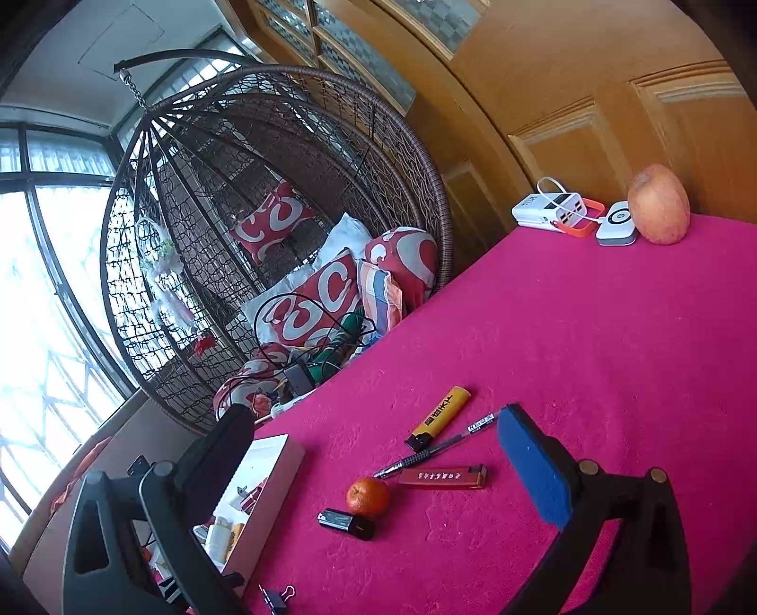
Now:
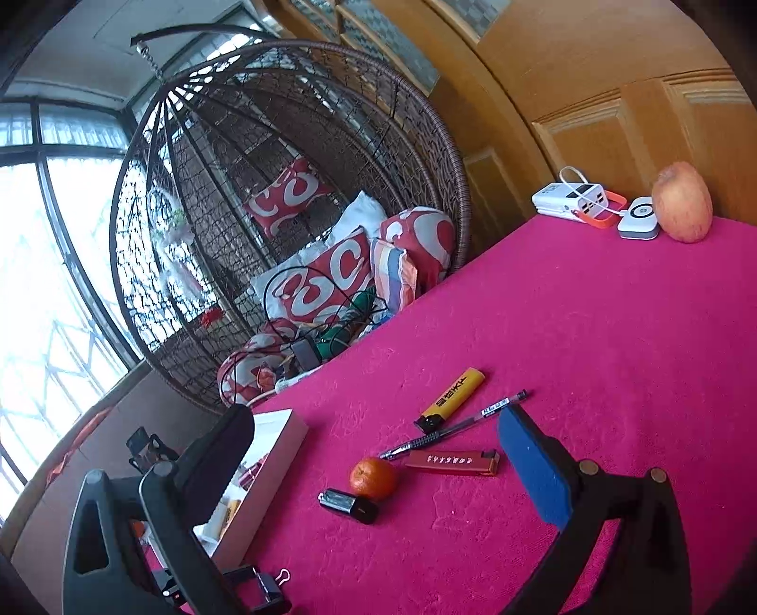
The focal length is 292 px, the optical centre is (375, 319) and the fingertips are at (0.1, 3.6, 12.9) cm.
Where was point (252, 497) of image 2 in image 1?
[255, 520]
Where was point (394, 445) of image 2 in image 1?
[387, 464]
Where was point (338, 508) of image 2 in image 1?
[337, 526]
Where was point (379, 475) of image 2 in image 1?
[374, 493]
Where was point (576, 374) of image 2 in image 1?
[562, 383]
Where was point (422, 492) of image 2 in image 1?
[415, 508]
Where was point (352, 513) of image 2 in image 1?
[350, 530]
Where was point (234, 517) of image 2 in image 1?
[239, 540]
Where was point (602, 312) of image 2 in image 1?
[585, 321]
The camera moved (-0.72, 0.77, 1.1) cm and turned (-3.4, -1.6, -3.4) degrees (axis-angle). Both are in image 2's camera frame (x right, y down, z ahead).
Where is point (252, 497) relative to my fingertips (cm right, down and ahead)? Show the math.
Match in image 1: (255, 520)
Lens distortion: too large to triangulate
Depth by eye ≈ 27.3 cm
Right of the camera ≈ -14.4 cm
Down from the camera ≈ 20.9 cm
From the fingertips = (right, down, depth) - fingertips = (-14.4, 20.9, 27.3) - (0.1, 3.6, 12.9) = (-14.5, 17.3, 14.4) cm
Between the fingers? no
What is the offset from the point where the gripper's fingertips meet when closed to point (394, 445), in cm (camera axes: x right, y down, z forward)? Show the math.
Match in image 1: (387, 464)
Lens distortion: small
Without the rotation = (387, 464) rotated by (3.4, 1.6, 3.4) degrees = (387, 444)
Shift in x = 387 - 394 = -7 px, too small to triangulate
Depth by eye ≈ 27.1 cm
Right of the camera ≈ 1.8 cm
Down from the camera ≈ 12.5 cm
From the fingertips = (right, down, depth) - fingertips = (1.8, 12.5, 27.1) - (0.1, 3.6, 12.9) = (1.7, 8.9, 14.2) cm
Between the fingers? no
